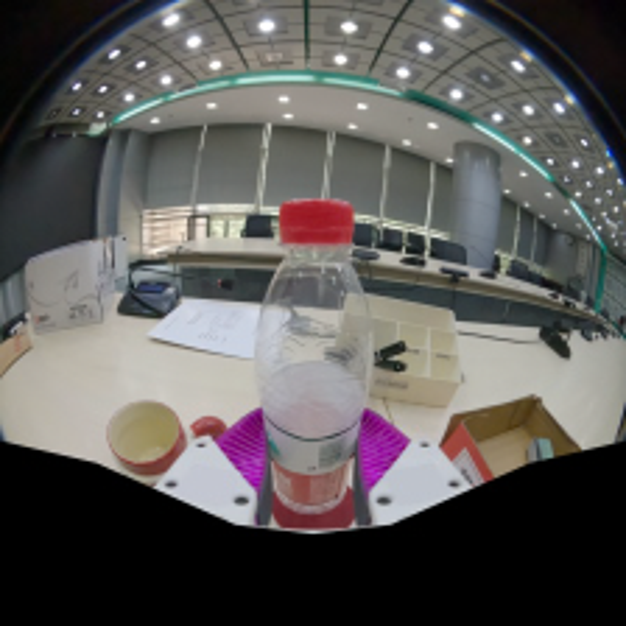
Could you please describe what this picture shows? A gripper with purple ribbed fingers is at a clear plastic bottle over a light table holding a cup, boxes and papers, in a large meeting room with many ceiling lights.
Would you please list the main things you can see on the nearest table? There are a bottle, a cup, a divided tray, an open box, some white paper and a white box.
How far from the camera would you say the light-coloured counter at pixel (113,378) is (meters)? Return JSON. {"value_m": 0.30}
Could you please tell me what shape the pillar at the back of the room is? The pillar is cylindrical.
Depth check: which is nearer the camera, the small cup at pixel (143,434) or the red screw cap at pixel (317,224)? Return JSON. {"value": "red screw cap"}
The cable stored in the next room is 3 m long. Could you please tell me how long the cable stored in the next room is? The cable is 3 m long.
